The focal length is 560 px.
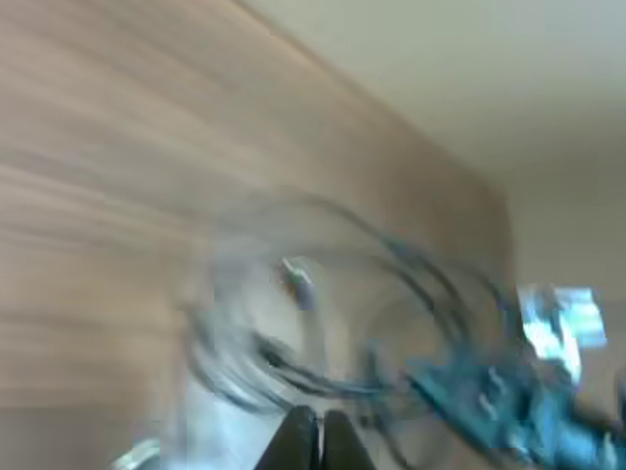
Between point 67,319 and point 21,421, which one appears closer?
point 21,421

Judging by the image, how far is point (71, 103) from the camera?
1.329ft

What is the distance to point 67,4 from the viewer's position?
41.2 centimetres

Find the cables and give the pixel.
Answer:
(325, 321)

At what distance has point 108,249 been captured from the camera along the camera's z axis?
1.354ft

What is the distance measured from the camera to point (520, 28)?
1.869 feet

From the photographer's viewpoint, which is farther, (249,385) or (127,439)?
(249,385)

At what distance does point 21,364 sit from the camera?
0.356 meters

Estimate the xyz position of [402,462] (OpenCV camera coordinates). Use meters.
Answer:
(0.108, 0.275, 0.669)

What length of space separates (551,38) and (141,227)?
460mm

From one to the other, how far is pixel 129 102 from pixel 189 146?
0.205 ft

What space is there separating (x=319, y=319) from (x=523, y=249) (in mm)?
614

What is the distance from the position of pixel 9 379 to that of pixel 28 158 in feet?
0.474

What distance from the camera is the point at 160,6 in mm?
477

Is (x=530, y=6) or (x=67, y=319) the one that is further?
(x=530, y=6)

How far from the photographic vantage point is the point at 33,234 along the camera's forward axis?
37.3cm

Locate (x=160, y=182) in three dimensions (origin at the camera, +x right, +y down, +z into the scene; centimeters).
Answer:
(-12.4, -4.2, 45.4)

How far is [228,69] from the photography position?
0.530m
